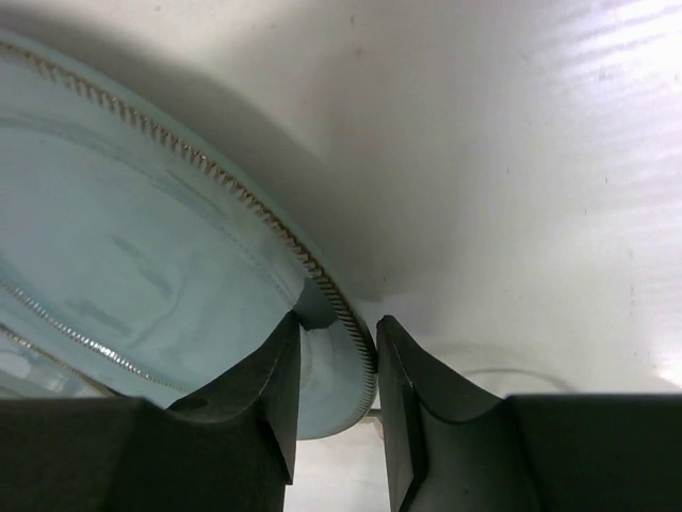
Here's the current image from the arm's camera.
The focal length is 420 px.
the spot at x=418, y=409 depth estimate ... 7.1 cm
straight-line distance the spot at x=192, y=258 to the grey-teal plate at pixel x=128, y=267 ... 3.5 cm
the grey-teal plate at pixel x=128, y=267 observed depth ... 16.4 cm
